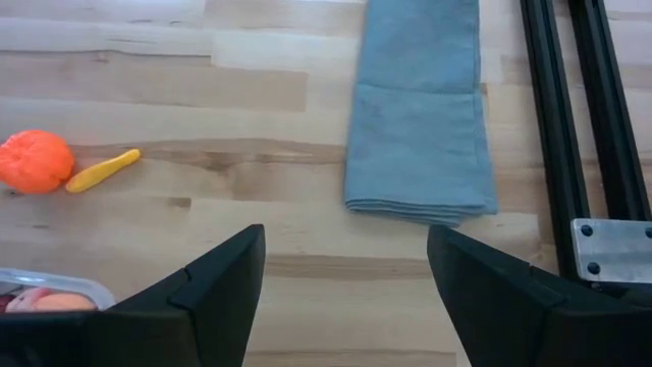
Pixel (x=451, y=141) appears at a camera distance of 30.5 cm.
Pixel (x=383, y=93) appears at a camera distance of 31.8 cm.
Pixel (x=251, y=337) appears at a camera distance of 26.5 cm.
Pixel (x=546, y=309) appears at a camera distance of 6.0 cm.
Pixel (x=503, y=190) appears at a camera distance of 30.5 cm.
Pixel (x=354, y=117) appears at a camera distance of 31.0 cm.
